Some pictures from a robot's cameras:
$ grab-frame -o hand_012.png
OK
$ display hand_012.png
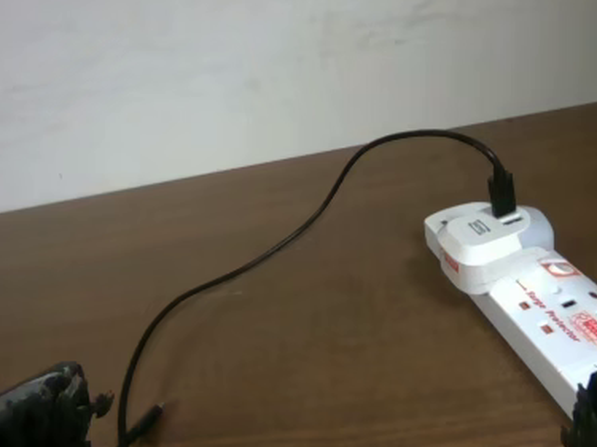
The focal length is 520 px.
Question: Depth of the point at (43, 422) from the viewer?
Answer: 8.5 cm

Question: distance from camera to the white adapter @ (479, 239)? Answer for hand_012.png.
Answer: 31.6 cm

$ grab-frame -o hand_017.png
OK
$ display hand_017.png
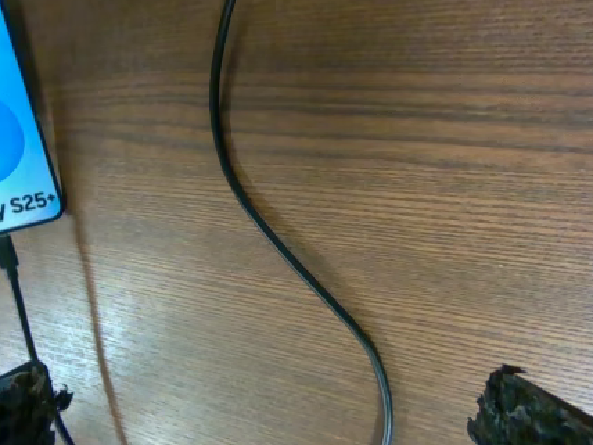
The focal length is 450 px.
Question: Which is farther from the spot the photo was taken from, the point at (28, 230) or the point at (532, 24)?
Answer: the point at (28, 230)

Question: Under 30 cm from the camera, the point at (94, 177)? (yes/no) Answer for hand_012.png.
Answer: no

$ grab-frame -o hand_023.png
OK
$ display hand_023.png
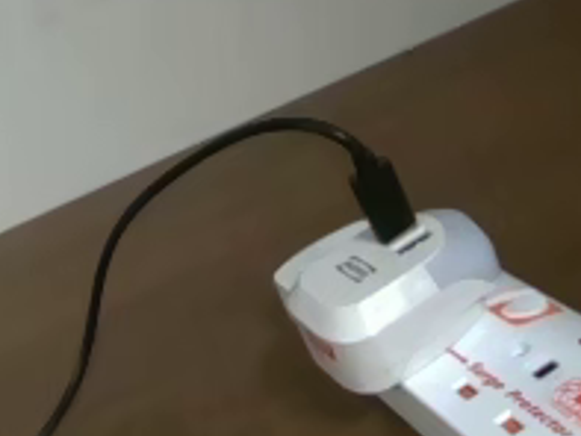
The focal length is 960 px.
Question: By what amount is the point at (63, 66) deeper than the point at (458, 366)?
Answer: 25.6 cm

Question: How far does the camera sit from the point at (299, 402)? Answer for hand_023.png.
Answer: 37.9 cm

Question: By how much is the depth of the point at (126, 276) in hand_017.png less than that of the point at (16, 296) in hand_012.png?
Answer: 24.4 cm

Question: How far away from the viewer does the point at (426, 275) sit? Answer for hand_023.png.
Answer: 32.9 cm

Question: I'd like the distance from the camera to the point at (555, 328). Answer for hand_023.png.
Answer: 33.0 cm

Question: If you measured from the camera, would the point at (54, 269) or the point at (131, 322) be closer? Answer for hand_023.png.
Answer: the point at (131, 322)

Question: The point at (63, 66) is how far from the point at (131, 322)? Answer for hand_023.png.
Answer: 19.4 cm

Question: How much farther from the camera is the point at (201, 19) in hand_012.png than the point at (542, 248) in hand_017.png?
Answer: 37.5 cm

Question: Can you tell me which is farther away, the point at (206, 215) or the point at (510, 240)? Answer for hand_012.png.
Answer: the point at (206, 215)

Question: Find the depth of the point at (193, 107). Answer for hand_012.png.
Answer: 60.3 cm

